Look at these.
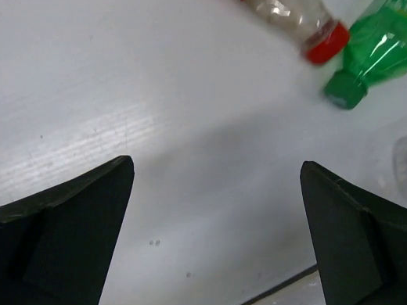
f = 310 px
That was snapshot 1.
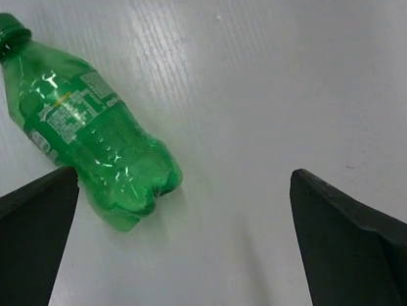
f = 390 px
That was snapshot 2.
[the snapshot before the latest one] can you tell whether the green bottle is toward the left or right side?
Right.
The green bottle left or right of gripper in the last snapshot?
Left.
